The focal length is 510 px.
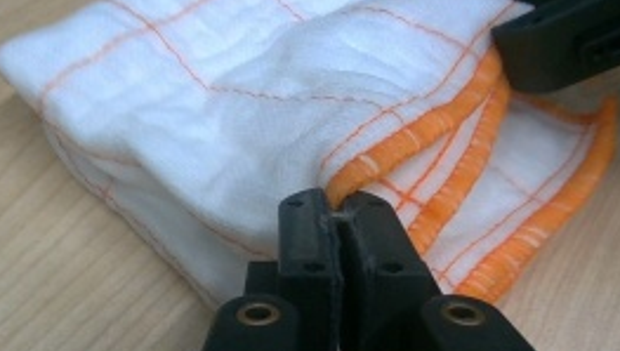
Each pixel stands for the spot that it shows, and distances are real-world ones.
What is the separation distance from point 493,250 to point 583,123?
69 mm

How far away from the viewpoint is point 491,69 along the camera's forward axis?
13.8cm

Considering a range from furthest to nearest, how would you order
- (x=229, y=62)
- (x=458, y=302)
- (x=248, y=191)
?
(x=229, y=62)
(x=248, y=191)
(x=458, y=302)

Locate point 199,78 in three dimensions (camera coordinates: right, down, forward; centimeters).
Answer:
(-3.1, -2.7, 14.5)

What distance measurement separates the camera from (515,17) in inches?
5.68

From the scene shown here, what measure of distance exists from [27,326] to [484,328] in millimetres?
107

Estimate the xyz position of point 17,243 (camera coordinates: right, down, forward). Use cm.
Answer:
(-7.8, 1.8, 13.1)

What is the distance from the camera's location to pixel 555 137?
0.169m

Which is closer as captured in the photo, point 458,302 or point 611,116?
point 458,302

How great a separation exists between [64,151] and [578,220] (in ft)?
0.505

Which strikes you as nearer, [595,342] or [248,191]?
[248,191]

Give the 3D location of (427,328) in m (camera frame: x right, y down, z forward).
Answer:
(0.015, 0.020, 0.067)

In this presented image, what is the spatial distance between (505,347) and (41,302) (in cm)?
11.0

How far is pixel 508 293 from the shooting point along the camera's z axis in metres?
0.141

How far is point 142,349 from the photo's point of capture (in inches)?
4.68

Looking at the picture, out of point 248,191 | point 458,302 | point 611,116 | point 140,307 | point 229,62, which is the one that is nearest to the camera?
point 458,302

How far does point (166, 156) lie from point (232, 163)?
0.015m

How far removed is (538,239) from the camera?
138mm

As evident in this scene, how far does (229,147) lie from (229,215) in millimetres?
20

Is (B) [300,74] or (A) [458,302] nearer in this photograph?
(A) [458,302]

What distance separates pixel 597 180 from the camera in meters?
0.156

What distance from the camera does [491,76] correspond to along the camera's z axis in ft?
0.450

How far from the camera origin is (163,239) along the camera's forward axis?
5.08 inches
